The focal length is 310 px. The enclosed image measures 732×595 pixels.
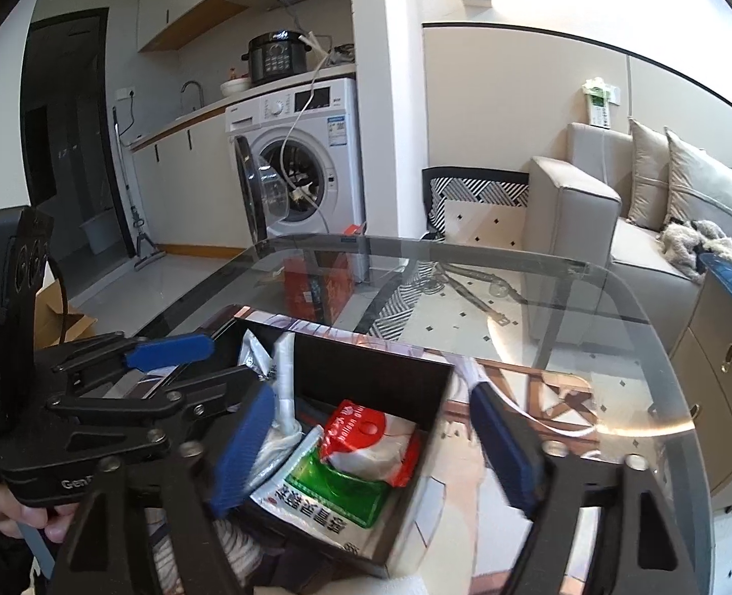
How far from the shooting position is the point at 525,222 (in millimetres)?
1343

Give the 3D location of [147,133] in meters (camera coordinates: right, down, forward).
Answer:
(-1.643, -1.249, 1.662)

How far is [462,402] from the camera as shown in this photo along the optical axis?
0.765 ft

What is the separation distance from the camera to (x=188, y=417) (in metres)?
0.105

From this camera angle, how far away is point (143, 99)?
1515 mm

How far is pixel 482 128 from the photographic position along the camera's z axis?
1.249 meters

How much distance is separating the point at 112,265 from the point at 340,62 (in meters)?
2.148

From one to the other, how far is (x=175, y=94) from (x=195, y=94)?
270 mm

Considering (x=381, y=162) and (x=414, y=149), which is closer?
(x=381, y=162)

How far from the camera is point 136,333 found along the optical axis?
1.176ft

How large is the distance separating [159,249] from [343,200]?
1.731 metres

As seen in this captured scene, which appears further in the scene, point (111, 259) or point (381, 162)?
point (111, 259)

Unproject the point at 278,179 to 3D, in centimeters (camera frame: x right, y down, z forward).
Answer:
(-29.9, -40.4, 98.0)

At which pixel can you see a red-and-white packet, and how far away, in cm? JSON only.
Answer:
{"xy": [373, 438], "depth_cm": 18.2}

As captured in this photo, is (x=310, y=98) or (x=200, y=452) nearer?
(x=200, y=452)

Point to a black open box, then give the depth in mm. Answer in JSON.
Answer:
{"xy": [373, 377], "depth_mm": 200}

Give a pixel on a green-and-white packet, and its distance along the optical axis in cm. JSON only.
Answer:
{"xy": [328, 494], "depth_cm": 16.1}

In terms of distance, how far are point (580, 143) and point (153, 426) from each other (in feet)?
4.992

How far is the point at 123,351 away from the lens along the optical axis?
0.464 feet

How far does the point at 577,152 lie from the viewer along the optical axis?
1.008 meters
